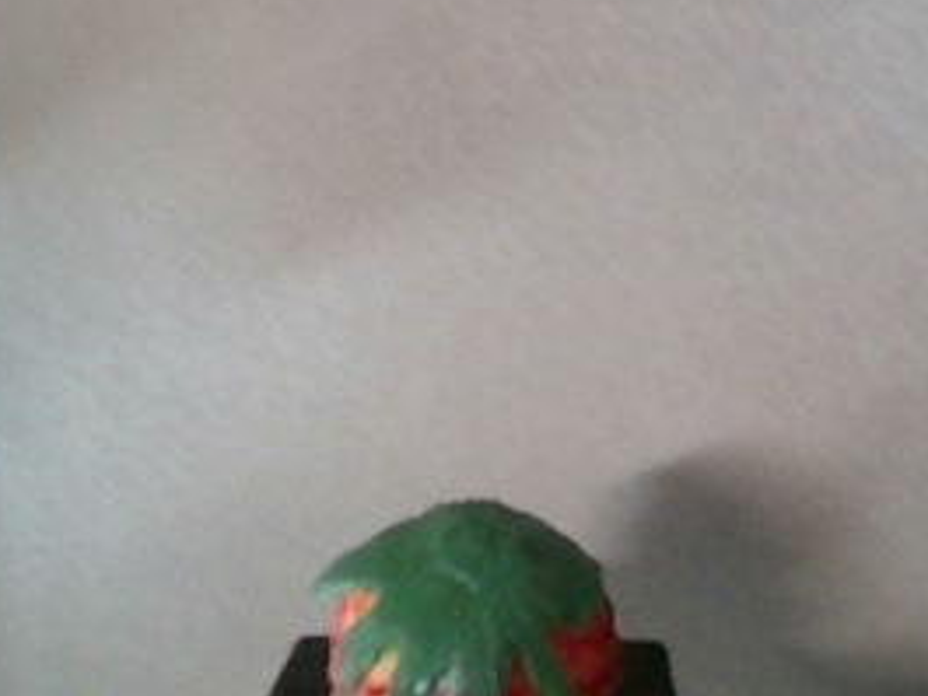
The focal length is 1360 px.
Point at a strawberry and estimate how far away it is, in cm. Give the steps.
Position in the image: (478, 652)
Edge pixels: (330, 677), (620, 654)
Size in pixels = √((620 - 330)² + (677 - 654)²) = 291 px
Physical size ≈ 3.0 cm
Distance = focal length · physical size / size in pixels = 1360 · 3.0 / 291 = 14.0 cm
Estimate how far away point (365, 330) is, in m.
0.197
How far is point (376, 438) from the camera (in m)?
0.200
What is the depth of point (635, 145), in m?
0.163
